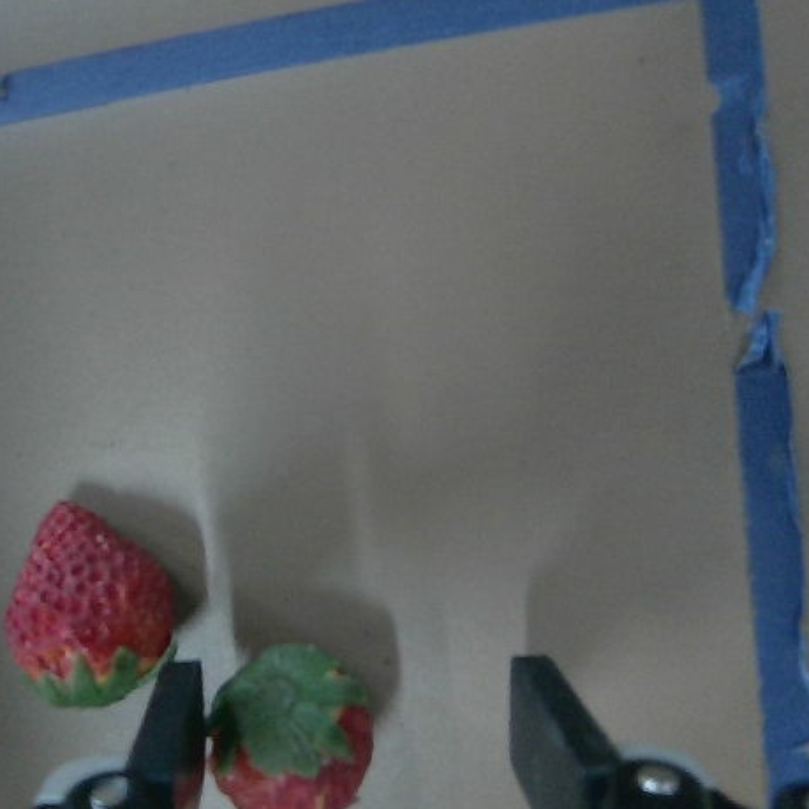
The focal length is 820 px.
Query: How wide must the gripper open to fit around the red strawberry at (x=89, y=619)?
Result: 32 millimeters
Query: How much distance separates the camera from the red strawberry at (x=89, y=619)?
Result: 146 millimeters
